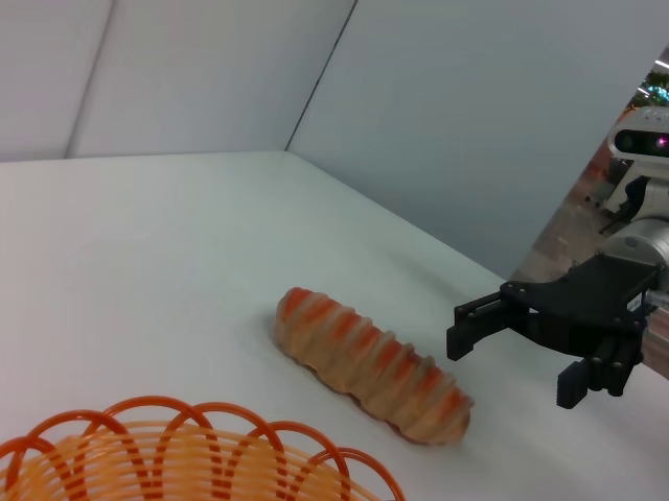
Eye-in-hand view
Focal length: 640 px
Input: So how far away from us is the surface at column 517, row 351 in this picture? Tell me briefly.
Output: Somewhere near 0.587 metres.
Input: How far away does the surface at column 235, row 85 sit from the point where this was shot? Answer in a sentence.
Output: I'd estimate 0.672 metres.
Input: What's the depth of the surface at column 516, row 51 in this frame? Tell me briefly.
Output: About 0.759 metres.
